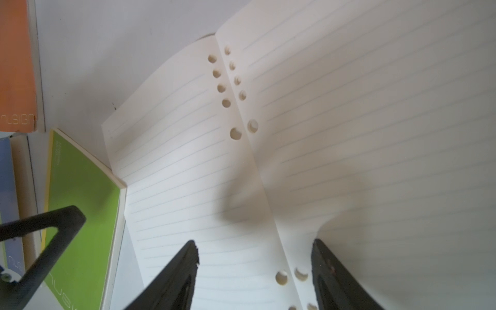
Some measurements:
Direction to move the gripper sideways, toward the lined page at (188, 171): left.
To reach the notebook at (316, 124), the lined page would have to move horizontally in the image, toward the right.
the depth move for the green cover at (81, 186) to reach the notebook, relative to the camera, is closer
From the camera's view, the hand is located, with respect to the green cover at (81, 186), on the right.
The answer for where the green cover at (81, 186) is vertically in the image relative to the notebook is down.
